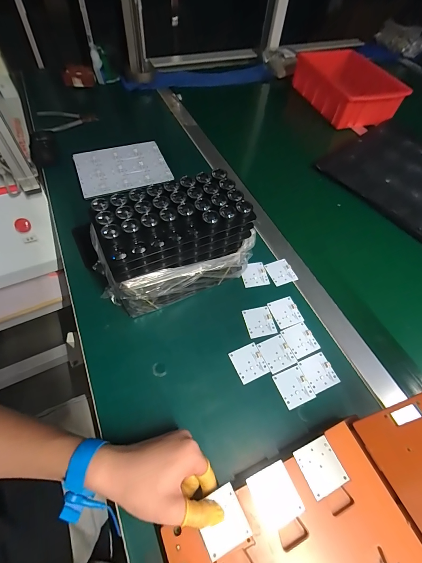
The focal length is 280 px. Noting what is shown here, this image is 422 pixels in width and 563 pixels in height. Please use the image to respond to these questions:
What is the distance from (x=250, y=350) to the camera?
408 mm

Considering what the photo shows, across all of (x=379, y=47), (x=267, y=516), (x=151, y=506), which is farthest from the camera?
(x=379, y=47)

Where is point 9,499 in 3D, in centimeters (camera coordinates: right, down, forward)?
(-23.5, 25.4, 32.4)

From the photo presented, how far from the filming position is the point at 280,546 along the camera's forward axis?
0.27 m

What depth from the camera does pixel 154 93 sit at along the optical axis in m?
0.81

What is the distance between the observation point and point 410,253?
0.55 metres

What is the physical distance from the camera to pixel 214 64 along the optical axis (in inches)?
38.35

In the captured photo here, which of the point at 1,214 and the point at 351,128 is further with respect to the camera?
the point at 351,128

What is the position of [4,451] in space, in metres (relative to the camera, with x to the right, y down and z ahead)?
(-0.210, 0.172, 0.282)

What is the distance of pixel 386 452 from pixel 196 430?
211 mm

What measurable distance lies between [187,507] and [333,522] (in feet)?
0.51

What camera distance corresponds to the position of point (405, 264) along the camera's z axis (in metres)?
0.55

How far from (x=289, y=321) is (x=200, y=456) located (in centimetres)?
23.6

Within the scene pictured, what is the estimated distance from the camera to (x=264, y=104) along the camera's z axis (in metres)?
1.09

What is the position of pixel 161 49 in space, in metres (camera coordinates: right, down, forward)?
(-0.188, -0.884, 1.059)

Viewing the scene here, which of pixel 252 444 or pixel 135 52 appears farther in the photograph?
pixel 135 52

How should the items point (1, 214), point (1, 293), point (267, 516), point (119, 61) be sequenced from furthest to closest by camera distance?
point (119, 61), point (1, 293), point (1, 214), point (267, 516)

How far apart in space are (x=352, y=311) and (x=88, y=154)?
654mm

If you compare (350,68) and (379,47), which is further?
(379,47)

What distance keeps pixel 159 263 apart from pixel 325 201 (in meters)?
0.48

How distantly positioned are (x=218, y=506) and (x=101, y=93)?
989 mm

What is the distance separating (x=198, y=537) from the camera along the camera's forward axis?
0.883 feet

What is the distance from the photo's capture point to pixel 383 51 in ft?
3.36
